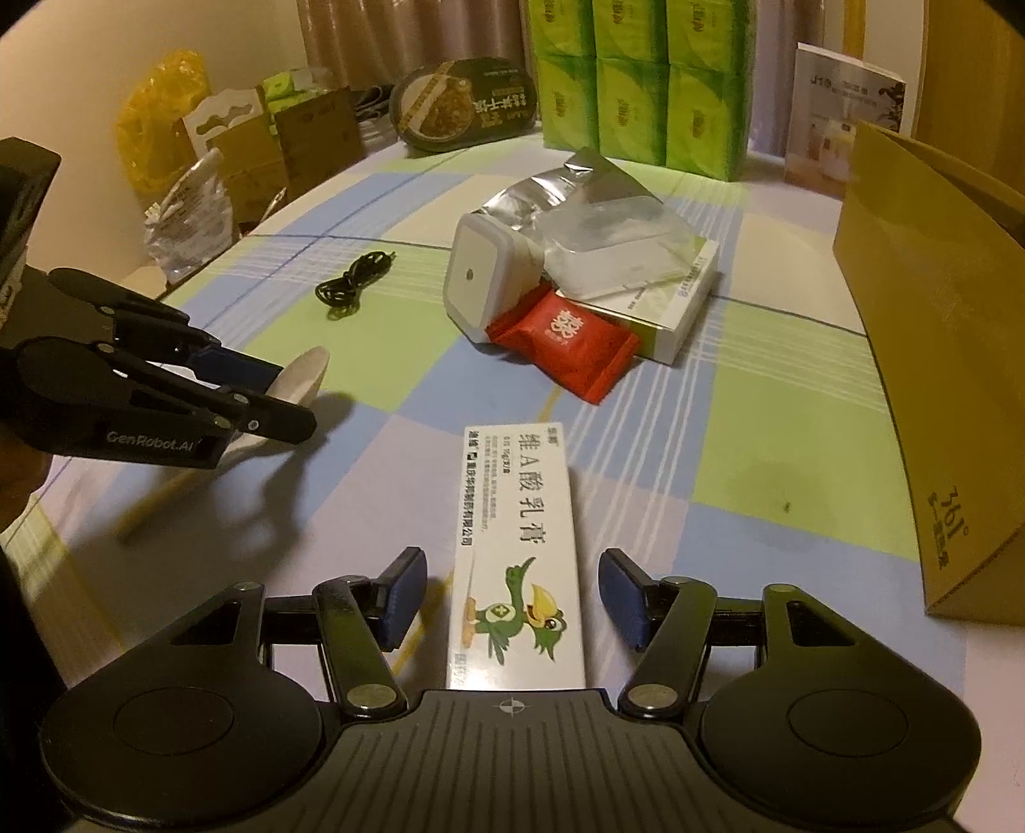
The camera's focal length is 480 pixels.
how far between the green-and-white box at (567, 97) and the red sweet packet at (585, 351)
I need it in meters. Digits only.
0.436
How far away does the red sweet packet sit from the point where this was shot in meters? Digits only.
0.235
Need the closer of the white carton at (514, 626) and the green-and-white box at (567, 97) to the camera.
white carton
real length of the red sweet packet in meters? Digits only.
0.067
